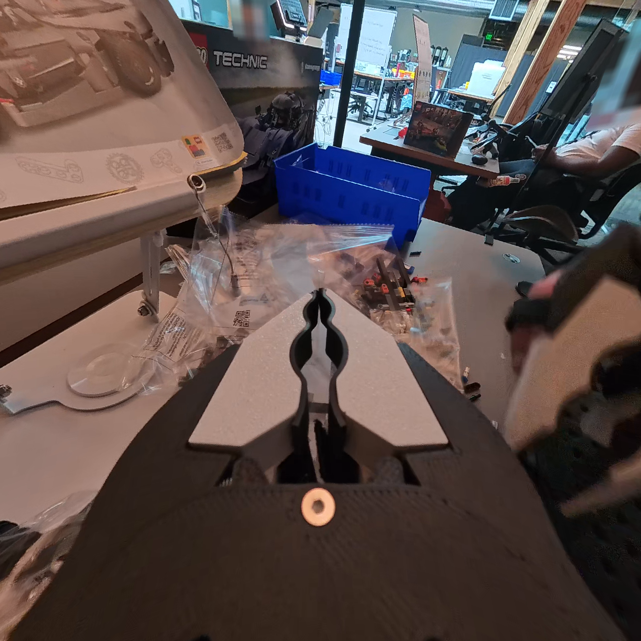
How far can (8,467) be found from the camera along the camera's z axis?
20.3cm

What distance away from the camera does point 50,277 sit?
1.159 feet

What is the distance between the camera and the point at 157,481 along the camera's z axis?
0.186 ft

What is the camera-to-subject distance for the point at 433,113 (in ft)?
4.478

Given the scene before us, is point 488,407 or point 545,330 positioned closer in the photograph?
point 545,330

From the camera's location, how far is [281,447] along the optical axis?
0.071 m

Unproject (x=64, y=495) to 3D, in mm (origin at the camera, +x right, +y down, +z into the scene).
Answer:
(-187, 128, 196)

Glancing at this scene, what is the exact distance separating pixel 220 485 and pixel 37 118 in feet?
0.692

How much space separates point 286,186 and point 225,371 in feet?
1.702

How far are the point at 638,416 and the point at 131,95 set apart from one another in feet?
1.106

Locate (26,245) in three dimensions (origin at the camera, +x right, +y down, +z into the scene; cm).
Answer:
(-14.4, -3.7, 13.2)

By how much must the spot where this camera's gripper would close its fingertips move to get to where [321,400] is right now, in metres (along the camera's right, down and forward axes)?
(0.001, 0.096, 0.119)

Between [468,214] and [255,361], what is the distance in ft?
7.009

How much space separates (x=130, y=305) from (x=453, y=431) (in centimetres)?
37.9

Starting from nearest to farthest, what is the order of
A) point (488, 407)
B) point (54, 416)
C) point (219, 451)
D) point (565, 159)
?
1. point (219, 451)
2. point (54, 416)
3. point (488, 407)
4. point (565, 159)

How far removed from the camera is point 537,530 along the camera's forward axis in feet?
0.162

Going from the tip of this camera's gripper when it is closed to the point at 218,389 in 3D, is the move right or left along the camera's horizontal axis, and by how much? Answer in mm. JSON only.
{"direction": "left", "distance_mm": 30}

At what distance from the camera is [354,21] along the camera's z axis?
3.685ft

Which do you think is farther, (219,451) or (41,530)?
(41,530)

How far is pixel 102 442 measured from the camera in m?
0.223

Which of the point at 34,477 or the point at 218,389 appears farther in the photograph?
the point at 34,477

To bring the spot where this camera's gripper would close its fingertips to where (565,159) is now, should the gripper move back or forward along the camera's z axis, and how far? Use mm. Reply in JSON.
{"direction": "forward", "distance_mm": 1297}

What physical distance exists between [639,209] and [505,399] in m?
4.398

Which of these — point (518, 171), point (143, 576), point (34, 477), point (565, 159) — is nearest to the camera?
point (143, 576)

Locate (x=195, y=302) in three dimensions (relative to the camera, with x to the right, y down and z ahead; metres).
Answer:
(-0.145, -0.021, 0.311)

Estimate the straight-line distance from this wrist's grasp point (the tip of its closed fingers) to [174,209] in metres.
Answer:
0.130

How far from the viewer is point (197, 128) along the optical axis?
0.209m
